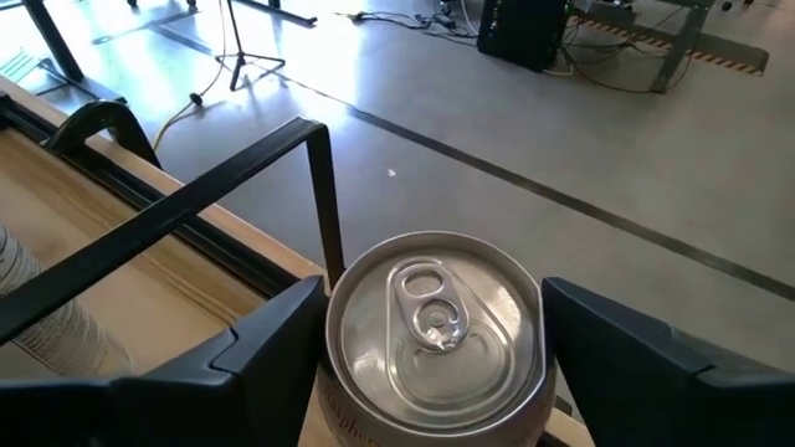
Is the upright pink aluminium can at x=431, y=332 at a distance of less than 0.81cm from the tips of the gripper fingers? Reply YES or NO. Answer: NO
